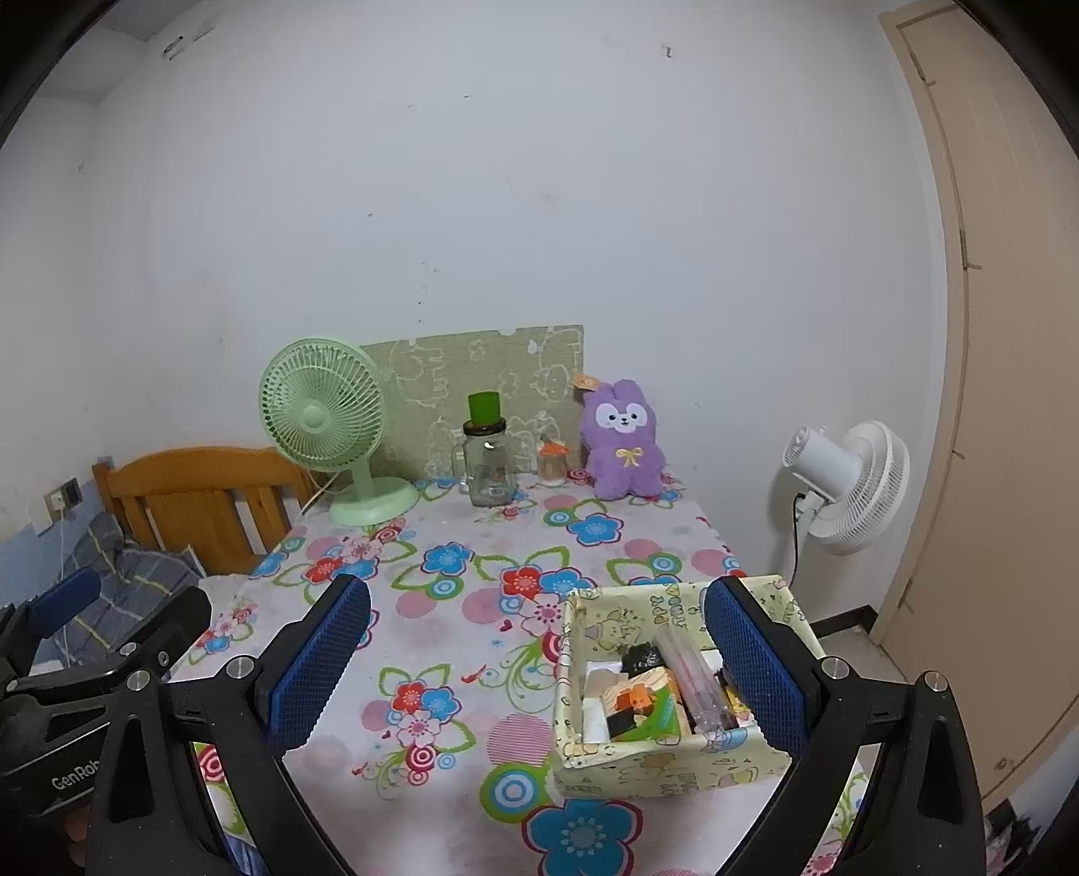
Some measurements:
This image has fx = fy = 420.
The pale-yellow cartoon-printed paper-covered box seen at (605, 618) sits 33.8 centimetres from the camera.
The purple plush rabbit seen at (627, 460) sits 67.9 centimetres from the camera.
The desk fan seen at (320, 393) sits 53.8 centimetres from the camera.
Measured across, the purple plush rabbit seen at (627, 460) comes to 12.1 centimetres.
